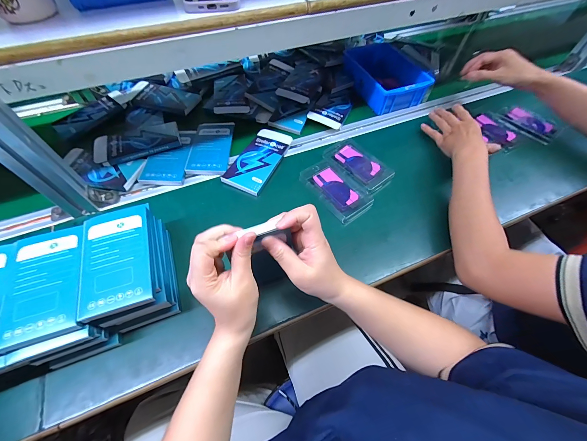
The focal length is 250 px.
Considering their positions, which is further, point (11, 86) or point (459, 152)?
point (459, 152)

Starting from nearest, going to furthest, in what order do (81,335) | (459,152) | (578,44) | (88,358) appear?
(81,335), (88,358), (459,152), (578,44)

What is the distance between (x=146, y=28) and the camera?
12.48 inches

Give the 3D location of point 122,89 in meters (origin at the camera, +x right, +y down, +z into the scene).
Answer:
(-0.412, -0.315, 0.612)

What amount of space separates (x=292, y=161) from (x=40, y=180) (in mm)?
389

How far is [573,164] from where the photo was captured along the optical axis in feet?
1.841

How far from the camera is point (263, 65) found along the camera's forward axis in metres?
0.652

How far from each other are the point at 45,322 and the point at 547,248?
1018 millimetres

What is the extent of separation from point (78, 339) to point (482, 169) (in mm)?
592

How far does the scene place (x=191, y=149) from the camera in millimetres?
509

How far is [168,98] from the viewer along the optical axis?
1.925 ft

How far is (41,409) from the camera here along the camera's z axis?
299 mm

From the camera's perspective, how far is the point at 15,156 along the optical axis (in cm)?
32.4

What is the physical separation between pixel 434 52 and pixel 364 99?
29.7 centimetres

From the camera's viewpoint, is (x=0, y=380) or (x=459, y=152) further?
(x=459, y=152)

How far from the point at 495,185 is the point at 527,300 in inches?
10.96

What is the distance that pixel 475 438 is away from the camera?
178 millimetres

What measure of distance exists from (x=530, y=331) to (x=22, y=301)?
2.427ft

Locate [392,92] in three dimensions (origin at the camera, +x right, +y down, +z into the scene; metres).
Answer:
(0.217, -0.278, 0.555)

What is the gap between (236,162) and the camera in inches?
19.34

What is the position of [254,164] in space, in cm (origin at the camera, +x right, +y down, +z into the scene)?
(-7.6, -10.7, 49.1)

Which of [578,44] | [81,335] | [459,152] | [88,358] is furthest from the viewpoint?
[578,44]

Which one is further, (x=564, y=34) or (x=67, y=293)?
(x=564, y=34)
